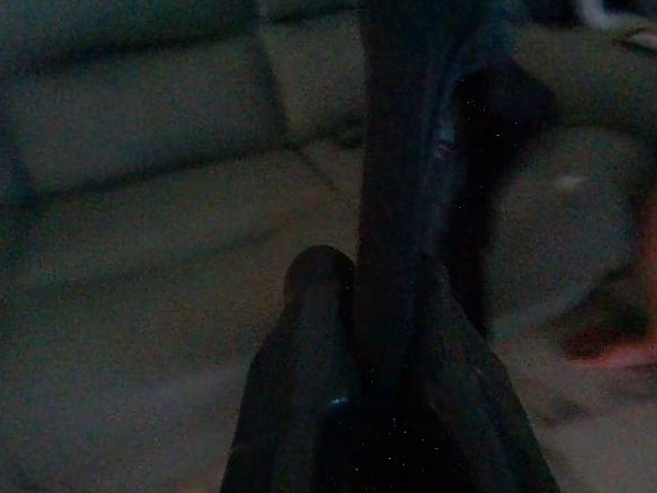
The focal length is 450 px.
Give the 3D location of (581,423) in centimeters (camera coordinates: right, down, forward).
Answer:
(47.6, 33.3, 82.4)

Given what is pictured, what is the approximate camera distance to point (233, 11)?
85.5 cm

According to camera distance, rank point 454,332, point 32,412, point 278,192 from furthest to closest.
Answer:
point 278,192, point 32,412, point 454,332

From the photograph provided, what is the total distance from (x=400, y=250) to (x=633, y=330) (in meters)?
1.07

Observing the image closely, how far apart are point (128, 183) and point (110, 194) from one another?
40 mm

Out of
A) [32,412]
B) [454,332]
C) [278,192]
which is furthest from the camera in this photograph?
[278,192]

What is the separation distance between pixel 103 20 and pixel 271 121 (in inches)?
13.57

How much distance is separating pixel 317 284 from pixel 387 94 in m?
0.03

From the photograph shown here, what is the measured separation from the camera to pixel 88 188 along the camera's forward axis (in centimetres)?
83.6

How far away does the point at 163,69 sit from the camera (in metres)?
0.84

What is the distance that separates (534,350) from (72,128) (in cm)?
101.5

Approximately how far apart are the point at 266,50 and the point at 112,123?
0.33 metres

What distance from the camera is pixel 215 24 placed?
85.5 centimetres

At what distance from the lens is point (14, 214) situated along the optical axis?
796 mm

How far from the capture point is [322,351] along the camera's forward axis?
0.06m

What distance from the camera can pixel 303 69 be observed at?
35.80 inches

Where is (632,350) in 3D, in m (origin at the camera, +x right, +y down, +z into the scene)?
(0.607, 0.207, 0.877)

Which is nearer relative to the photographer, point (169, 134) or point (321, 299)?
point (321, 299)

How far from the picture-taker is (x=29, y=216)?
2.603 ft

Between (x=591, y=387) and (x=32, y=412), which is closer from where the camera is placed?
(x=32, y=412)

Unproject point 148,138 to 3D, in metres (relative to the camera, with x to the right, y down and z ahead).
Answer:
(-0.341, -0.204, 0.838)

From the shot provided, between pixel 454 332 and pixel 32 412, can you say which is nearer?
pixel 454 332

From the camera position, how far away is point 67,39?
0.80m
